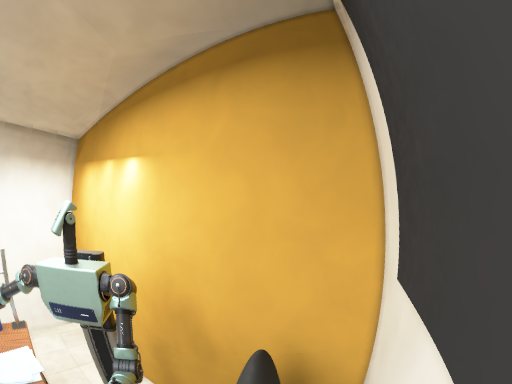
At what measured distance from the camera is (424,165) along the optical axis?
22.9 centimetres

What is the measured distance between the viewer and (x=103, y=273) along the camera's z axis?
0.597 metres

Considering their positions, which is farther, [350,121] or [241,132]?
[241,132]

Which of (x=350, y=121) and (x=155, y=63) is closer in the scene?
(x=350, y=121)

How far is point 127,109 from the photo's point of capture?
142.3 centimetres

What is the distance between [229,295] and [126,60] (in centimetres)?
157.1

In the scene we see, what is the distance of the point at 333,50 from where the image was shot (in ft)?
2.417

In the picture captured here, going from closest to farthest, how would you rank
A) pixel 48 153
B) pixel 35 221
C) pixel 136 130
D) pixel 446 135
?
pixel 446 135 < pixel 136 130 < pixel 35 221 < pixel 48 153

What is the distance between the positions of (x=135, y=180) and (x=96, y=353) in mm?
1099

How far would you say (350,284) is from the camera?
0.647 meters

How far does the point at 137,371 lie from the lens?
42.1cm

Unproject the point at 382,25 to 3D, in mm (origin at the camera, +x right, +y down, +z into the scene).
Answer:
(225, -296, 236)

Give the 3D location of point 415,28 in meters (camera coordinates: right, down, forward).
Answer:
(0.187, -0.192, 0.137)

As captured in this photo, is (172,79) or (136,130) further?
(136,130)

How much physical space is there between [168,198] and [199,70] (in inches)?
30.67

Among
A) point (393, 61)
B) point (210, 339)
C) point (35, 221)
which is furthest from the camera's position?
point (35, 221)

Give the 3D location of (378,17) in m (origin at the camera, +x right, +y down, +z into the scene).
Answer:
(0.223, -0.318, 0.236)

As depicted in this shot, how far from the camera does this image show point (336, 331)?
64.0cm

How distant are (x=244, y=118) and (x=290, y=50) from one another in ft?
1.360

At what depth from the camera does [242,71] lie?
36.71 inches

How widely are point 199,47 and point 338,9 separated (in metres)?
0.845

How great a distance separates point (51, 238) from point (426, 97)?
10.594 ft

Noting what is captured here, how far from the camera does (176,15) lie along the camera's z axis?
2.510 ft
